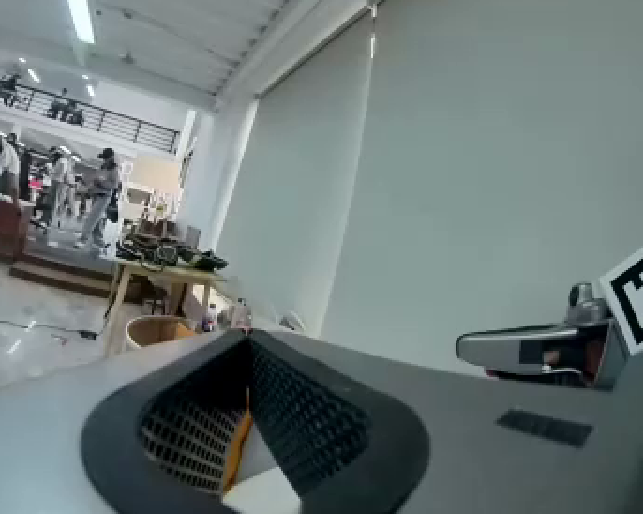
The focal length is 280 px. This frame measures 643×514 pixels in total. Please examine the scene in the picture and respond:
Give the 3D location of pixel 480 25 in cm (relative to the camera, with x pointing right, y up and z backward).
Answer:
(68.4, 82.6, -85.3)

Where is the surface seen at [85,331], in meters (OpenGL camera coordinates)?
(-1.727, -0.677, -1.718)

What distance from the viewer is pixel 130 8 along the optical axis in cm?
146.9

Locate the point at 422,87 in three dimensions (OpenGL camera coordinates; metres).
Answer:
(0.471, 0.691, -1.091)

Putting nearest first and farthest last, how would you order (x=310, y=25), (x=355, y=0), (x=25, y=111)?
(x=355, y=0)
(x=310, y=25)
(x=25, y=111)

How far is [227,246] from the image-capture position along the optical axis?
2.530 metres

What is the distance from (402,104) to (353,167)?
38.9 centimetres

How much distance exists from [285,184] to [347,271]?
0.841 m

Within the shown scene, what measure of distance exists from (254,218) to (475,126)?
5.545ft

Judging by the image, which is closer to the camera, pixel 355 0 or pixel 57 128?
pixel 355 0

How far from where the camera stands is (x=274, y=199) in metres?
1.999

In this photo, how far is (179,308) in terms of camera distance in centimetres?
287.9

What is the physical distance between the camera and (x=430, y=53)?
1050mm

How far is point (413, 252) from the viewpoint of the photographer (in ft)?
3.654

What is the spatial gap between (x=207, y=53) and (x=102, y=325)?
2.866 m

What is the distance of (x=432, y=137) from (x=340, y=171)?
54.3 centimetres

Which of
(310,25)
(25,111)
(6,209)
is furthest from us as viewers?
(25,111)

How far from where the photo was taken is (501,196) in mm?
860

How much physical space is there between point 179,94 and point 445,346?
3.725m

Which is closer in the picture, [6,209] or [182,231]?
[6,209]

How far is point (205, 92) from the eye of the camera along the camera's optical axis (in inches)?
120.21

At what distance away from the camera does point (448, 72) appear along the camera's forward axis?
990mm
